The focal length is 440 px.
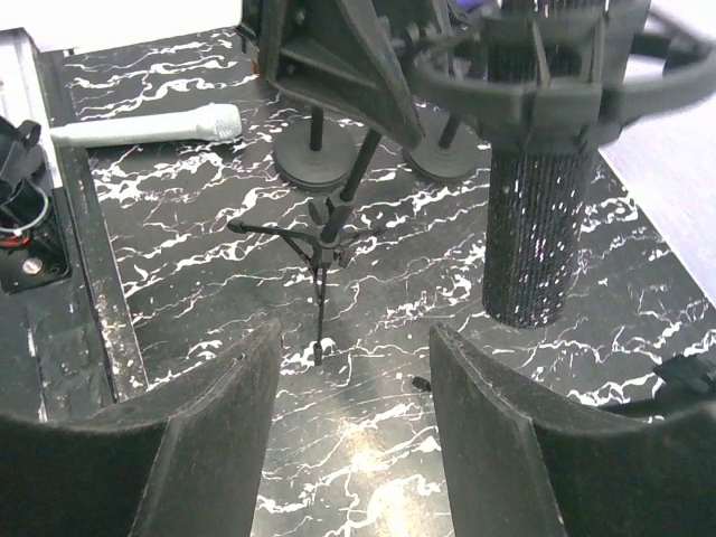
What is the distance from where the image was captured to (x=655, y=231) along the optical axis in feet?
2.070

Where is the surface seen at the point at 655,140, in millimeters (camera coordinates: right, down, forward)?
(411, -184, 601)

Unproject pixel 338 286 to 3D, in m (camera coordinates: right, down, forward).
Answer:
(-0.025, 0.017, 0.538)

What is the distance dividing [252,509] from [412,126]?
179 millimetres

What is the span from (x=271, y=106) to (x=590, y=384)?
56.5 centimetres

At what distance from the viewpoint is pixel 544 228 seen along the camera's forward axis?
0.171 m

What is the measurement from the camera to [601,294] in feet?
1.897

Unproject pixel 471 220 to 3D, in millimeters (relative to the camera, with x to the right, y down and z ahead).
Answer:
(154, -71, 599)

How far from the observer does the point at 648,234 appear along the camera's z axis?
24.71 inches

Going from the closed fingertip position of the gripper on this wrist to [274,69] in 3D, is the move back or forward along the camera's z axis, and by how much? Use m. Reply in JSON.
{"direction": "forward", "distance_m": 0.062}

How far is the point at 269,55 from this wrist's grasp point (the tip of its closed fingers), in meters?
0.142

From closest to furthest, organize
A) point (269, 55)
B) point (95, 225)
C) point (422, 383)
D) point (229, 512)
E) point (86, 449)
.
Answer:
1. point (86, 449)
2. point (229, 512)
3. point (269, 55)
4. point (422, 383)
5. point (95, 225)

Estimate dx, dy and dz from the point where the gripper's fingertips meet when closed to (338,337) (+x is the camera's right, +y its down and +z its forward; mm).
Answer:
(-22, 55, 363)

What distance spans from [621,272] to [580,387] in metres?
0.182

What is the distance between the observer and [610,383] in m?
0.531

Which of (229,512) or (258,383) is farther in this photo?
(258,383)

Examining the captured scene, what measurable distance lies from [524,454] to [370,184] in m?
0.559

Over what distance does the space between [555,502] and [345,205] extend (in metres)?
0.304

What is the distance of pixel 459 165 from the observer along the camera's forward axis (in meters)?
0.617

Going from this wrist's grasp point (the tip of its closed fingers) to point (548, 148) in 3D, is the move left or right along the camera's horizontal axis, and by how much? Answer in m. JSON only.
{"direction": "right", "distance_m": 0.064}

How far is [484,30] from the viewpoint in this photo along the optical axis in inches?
5.92

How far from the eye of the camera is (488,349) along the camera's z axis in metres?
0.528

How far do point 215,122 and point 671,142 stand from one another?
0.606m

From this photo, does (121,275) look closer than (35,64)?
Yes

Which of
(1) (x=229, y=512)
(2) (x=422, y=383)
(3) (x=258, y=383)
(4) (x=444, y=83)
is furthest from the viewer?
(2) (x=422, y=383)

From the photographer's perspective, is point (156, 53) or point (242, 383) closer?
point (242, 383)

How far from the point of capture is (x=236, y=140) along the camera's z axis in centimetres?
60.5
